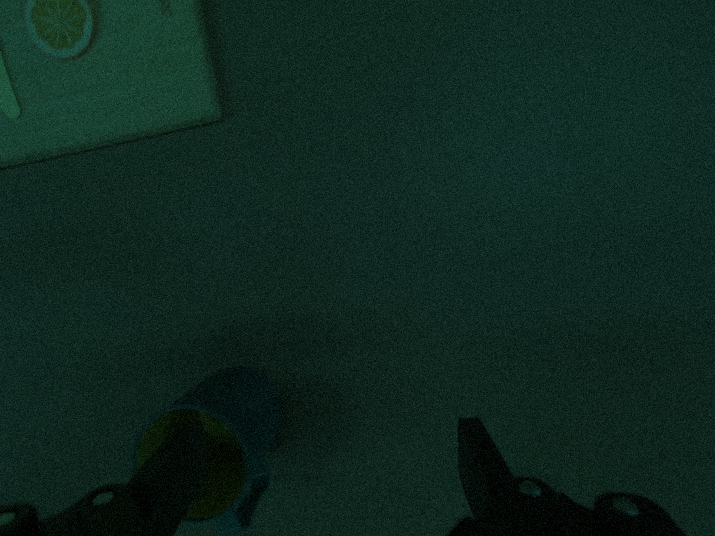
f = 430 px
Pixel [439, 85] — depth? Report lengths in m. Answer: 0.344
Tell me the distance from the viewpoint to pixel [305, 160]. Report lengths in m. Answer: 0.355
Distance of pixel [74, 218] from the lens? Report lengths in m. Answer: 0.373
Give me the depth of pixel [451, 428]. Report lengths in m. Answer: 0.362
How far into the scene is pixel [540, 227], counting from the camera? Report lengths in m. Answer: 0.346
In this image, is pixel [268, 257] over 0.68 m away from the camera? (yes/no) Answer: No
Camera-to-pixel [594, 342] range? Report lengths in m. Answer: 0.349
